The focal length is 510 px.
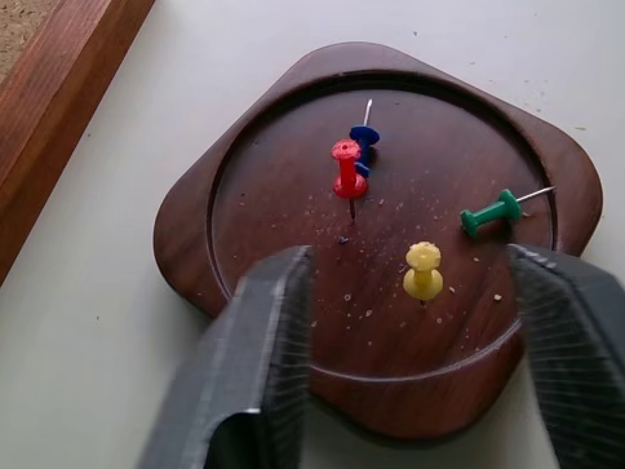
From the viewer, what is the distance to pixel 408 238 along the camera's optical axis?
0.433ft

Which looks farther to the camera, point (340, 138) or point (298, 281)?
point (340, 138)

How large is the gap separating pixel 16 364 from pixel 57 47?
0.097 m

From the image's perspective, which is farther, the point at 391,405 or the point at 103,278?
the point at 103,278

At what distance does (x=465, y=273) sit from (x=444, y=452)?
43 mm

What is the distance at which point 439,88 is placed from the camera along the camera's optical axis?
6.06 inches

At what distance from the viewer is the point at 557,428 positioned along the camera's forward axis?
0.075 metres

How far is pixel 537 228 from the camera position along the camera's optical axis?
0.129 metres

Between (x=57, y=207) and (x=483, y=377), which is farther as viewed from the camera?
(x=57, y=207)

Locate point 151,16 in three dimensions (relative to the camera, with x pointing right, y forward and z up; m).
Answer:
(-0.059, 0.189, 0.081)

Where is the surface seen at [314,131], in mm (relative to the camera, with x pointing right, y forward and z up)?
(1, 150, 30)

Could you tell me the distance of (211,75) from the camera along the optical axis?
0.176m

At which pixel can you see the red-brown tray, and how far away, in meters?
(344, 326), 0.120 meters

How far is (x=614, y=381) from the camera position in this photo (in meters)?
0.060

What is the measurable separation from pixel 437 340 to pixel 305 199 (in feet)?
0.168

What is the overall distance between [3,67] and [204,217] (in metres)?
0.091

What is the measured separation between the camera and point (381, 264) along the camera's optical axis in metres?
0.129

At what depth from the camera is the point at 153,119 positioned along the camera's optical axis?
168mm
